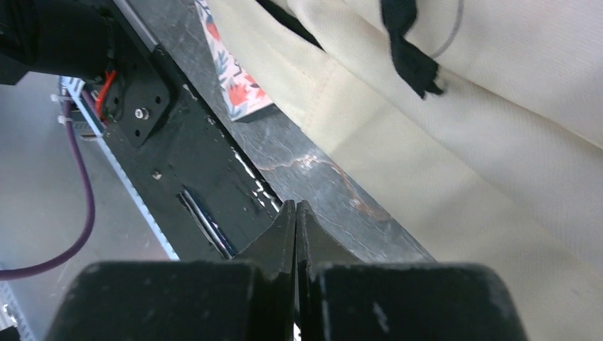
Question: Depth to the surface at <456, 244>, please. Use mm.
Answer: About 148 millimetres.

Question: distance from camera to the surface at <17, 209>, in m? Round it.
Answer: Its depth is about 0.41 metres.

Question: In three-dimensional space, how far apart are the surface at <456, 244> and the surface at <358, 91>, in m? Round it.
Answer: approx 0.09 metres

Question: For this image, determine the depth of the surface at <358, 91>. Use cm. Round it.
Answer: It's 14 centimetres away.

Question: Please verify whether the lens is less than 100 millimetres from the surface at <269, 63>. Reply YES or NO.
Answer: NO.

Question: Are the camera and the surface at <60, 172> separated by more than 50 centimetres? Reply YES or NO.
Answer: NO.

